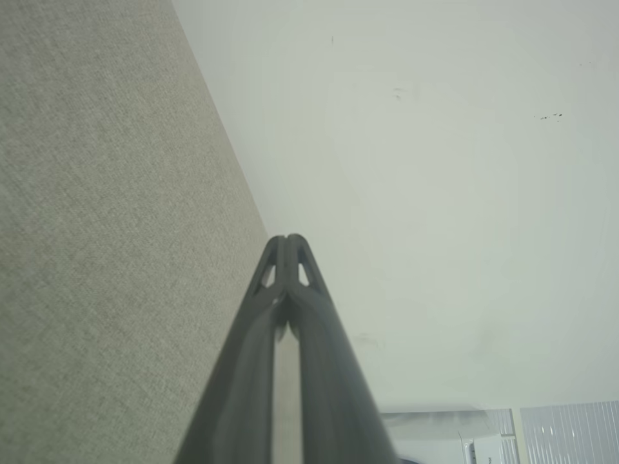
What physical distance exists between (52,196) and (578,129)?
2.537 ft

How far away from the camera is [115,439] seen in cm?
17.0

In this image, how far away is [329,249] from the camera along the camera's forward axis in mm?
761

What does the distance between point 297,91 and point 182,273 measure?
41.2cm

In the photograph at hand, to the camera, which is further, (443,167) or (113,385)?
(443,167)

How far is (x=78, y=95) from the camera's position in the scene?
0.173m

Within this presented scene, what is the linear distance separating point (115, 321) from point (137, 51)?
0.201m

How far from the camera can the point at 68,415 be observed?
14.7 cm

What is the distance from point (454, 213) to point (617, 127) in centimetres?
32.4

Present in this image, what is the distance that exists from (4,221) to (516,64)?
66.3 centimetres

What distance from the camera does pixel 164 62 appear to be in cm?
27.5

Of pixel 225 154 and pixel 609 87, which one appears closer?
pixel 225 154

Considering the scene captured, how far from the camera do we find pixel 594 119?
56.1 centimetres

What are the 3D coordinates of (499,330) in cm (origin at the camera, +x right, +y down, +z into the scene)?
(55.2, 28.6, 93.3)

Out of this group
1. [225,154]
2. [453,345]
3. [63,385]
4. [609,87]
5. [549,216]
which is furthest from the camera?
[453,345]

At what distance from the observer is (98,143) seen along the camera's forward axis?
182 mm

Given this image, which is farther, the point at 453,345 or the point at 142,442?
the point at 453,345

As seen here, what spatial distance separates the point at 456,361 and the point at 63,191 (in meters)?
1.183

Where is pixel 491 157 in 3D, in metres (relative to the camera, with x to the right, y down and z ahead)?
(0.352, -0.145, 0.612)

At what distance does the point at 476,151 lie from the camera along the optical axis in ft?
1.986

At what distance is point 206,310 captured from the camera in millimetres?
270

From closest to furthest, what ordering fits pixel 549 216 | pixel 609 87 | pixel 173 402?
pixel 173 402 < pixel 609 87 < pixel 549 216

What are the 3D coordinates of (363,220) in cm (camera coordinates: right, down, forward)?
(11.9, -2.7, 70.6)
